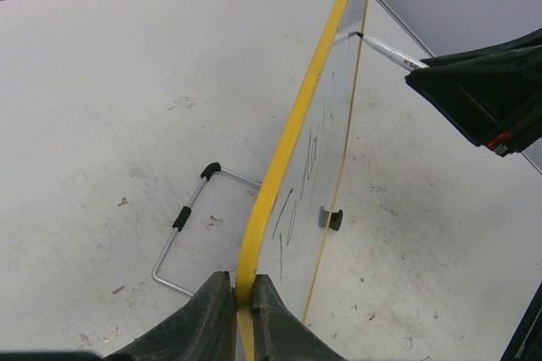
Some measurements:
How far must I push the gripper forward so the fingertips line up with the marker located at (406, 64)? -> 10 in
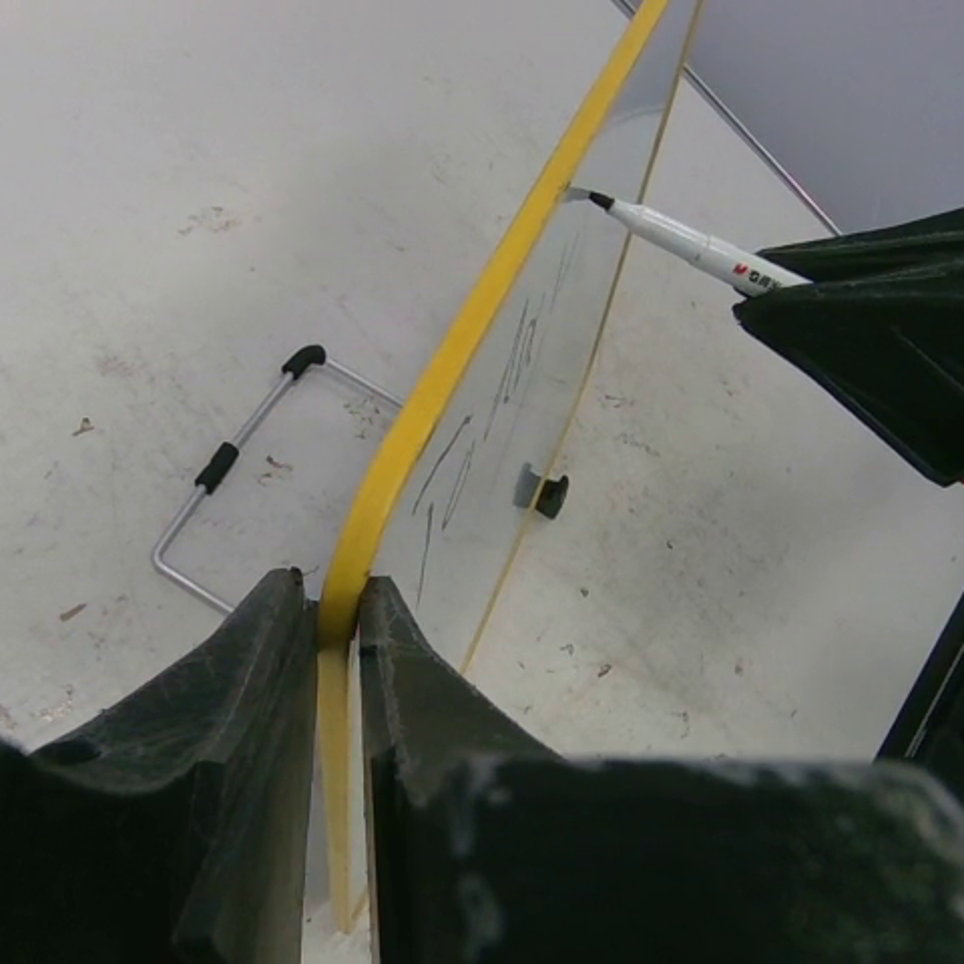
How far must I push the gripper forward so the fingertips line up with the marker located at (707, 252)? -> 5 in
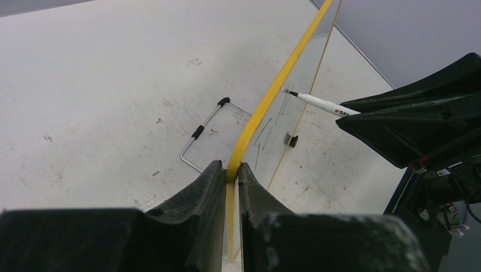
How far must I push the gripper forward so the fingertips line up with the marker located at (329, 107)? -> 4 in
